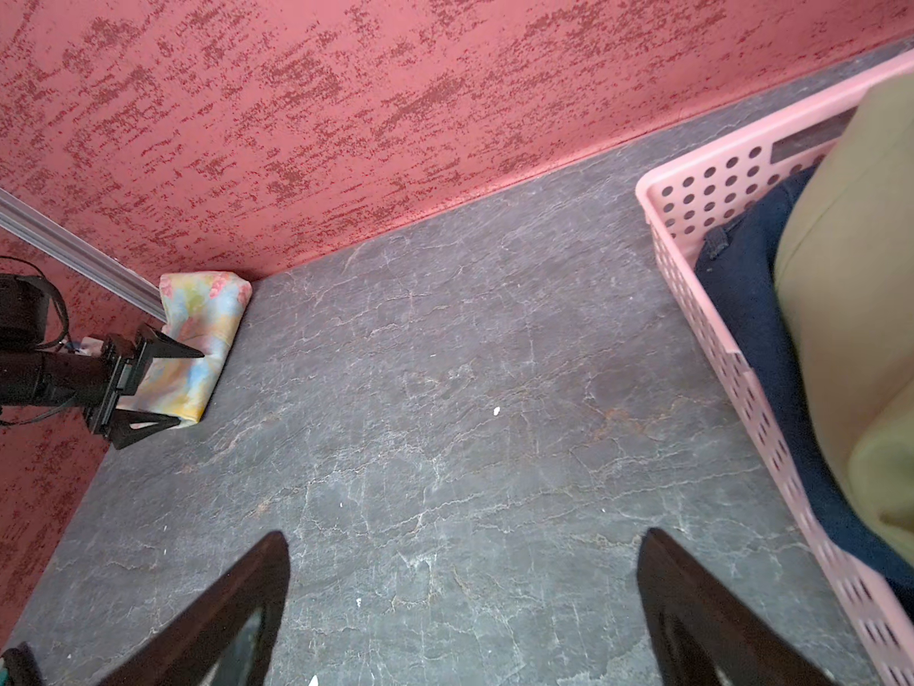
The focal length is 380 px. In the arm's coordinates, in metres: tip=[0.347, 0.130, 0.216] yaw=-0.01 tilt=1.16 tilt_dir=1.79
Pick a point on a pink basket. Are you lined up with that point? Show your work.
Pink basket: at (694, 191)
Where the gripper would land if it went straight down: (608, 612)
Offset right in the image ≈ 0.128 m
Offset up in the image ≈ 0.241 m
Image right, in the arm's axes = (cos(yaw), sin(yaw)) = (cos(-0.01), sin(-0.01)) = (1.000, -0.010)
Image up, in the arm's axes = (-sin(yaw), cos(yaw)) = (0.010, 1.000)
Move = offset right × image right + offset up × image up = 0.128 × (1.000, -0.010) + 0.241 × (0.010, 1.000) = (0.130, 0.240) m
Target = tip + move = (0.347, 0.130) + (0.130, 0.240) = (0.477, 0.370) m
Distance to move = √(0.130² + 0.240²) = 0.273 m
Lined up (within 0.02 m)? 0.273 ≥ 0.02, so no
